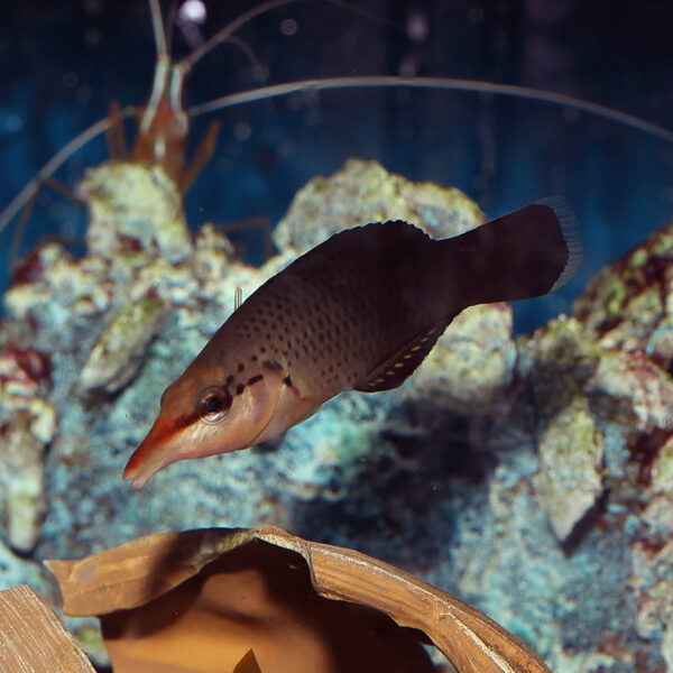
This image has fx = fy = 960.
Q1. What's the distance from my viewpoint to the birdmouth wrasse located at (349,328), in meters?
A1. 0.233

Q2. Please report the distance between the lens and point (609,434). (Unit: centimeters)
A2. 34.7

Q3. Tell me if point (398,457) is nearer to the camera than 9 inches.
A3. no

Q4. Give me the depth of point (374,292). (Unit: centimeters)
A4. 23.6

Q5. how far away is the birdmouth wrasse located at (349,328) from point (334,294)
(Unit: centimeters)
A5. 0.9

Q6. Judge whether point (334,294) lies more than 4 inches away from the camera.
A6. yes

